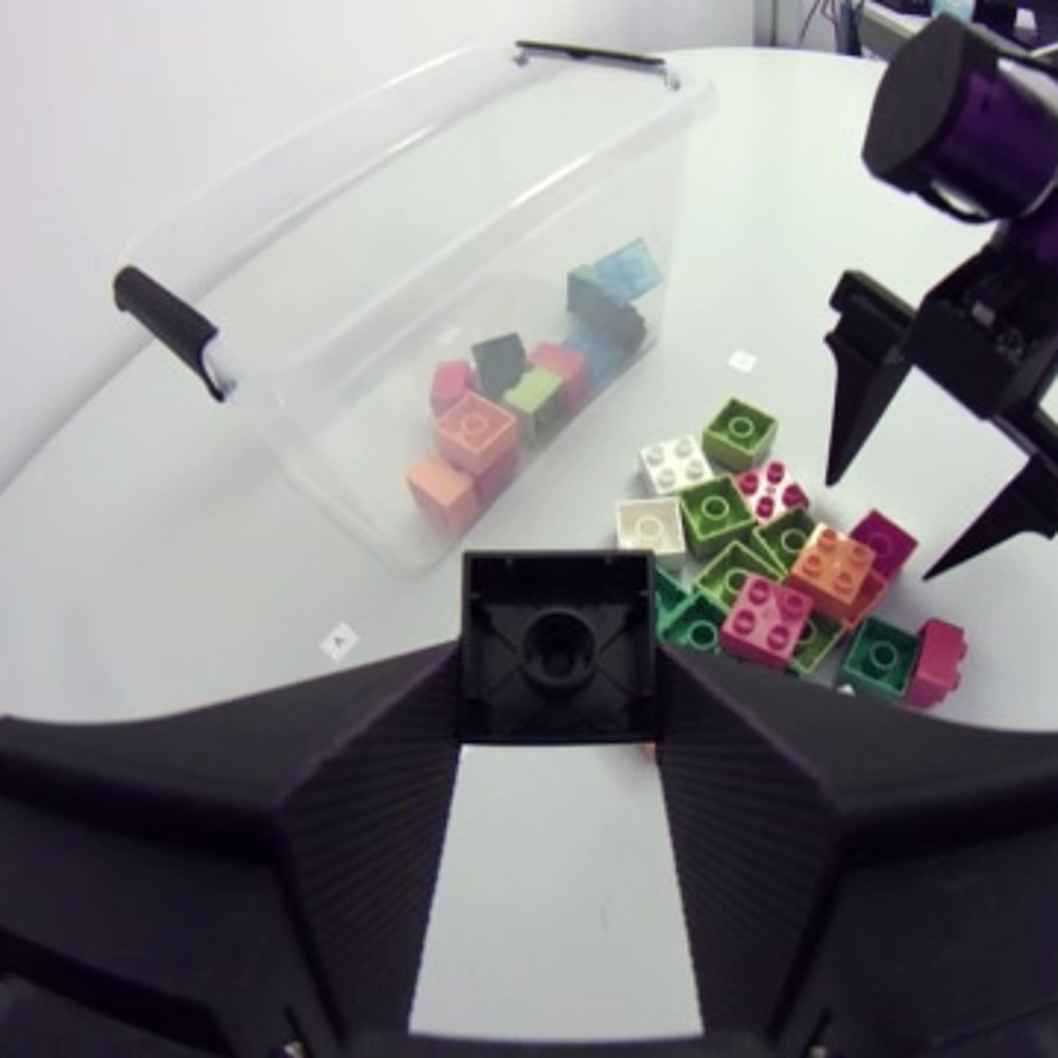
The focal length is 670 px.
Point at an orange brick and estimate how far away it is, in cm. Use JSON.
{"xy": [477, 427], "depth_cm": 31.1}
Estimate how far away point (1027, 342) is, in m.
0.183
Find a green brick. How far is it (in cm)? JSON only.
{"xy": [739, 439], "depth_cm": 35.2}
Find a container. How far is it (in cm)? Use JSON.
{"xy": [530, 151], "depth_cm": 40.7}
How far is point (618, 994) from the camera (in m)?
0.214
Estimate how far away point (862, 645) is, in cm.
28.3
